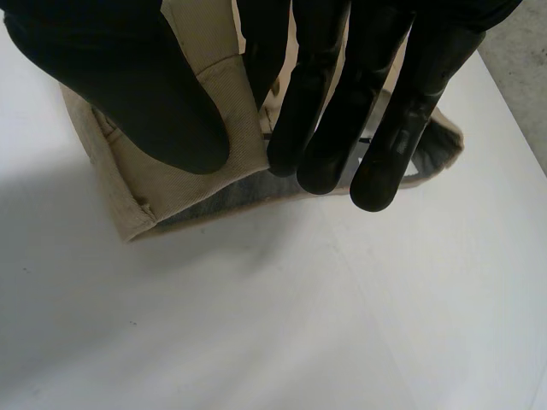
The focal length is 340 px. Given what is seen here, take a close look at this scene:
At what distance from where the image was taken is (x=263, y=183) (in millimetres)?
213

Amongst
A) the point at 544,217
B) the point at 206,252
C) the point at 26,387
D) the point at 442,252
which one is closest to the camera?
the point at 26,387

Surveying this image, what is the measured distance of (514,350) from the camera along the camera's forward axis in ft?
1.10

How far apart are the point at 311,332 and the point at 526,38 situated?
2.062ft

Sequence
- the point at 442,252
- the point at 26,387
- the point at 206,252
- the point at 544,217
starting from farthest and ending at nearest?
1. the point at 544,217
2. the point at 442,252
3. the point at 206,252
4. the point at 26,387

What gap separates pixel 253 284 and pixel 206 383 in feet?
0.18

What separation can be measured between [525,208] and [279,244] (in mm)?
457

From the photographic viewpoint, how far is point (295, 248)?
0.695ft

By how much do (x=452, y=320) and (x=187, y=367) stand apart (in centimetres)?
23.8

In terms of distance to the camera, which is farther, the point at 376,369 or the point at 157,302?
the point at 376,369

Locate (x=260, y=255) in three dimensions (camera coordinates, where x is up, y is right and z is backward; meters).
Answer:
(-0.031, -0.006, -0.196)

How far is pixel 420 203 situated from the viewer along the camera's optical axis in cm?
31.8

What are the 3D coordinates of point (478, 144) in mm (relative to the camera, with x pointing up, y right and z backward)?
(79, 285, -459)

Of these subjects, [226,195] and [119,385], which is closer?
[119,385]

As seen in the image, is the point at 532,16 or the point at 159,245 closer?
the point at 159,245

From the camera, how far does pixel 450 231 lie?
33.4 centimetres

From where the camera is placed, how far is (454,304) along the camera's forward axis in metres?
0.30

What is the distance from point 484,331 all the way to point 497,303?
48 millimetres

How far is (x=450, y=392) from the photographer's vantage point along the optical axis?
0.26 m

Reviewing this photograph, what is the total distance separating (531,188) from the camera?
1.725ft

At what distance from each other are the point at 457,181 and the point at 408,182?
0.356ft

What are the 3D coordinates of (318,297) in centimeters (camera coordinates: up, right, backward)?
(-6.0, 3.0, -21.2)

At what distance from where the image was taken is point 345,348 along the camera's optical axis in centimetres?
21.3
